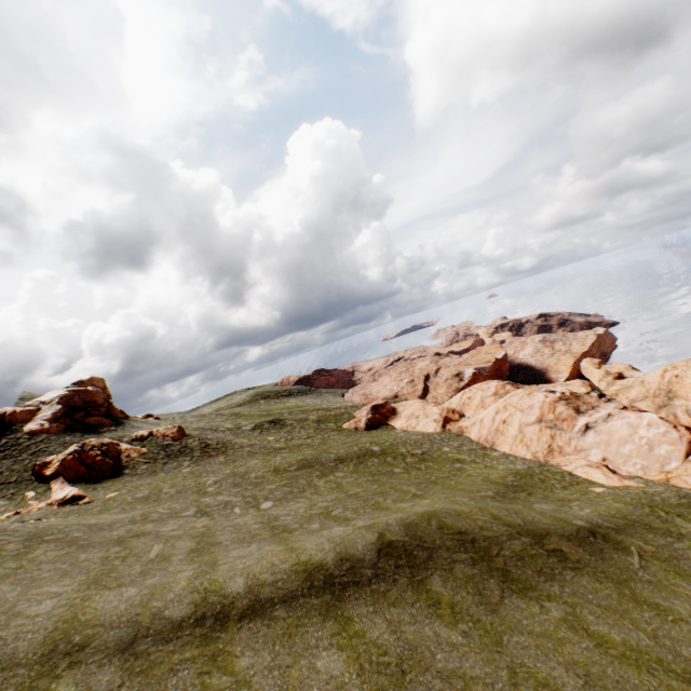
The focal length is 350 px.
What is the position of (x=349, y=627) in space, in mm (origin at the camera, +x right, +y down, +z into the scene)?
(105, 7840, 9594)

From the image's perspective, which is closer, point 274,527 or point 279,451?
point 274,527

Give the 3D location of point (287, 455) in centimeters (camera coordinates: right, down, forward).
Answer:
(-600, 1139, 3591)

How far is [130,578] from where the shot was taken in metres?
11.5

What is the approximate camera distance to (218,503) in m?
23.8

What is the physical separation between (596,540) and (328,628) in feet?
41.4

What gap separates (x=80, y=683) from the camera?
7.30 meters

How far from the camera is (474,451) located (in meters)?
34.1

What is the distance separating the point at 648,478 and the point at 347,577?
1008 inches

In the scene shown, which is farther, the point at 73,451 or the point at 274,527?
the point at 73,451

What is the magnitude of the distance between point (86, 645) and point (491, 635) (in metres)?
10.5

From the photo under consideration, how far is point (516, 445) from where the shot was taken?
33000 mm

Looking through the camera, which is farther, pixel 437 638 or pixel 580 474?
pixel 580 474

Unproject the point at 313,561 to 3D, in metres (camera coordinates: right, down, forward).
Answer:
(-1.12, 7.59, 12.11)

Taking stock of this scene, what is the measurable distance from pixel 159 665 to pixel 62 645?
8.36 feet

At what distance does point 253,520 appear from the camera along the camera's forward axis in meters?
18.5

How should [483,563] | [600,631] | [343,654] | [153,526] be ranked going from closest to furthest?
1. [343,654]
2. [600,631]
3. [483,563]
4. [153,526]

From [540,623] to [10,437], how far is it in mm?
44125

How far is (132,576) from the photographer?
11656 mm

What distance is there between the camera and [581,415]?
30500mm

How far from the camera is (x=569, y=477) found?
2570 cm

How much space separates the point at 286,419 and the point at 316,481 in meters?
26.5

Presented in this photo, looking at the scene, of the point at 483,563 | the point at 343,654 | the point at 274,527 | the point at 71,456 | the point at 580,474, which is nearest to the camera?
the point at 343,654
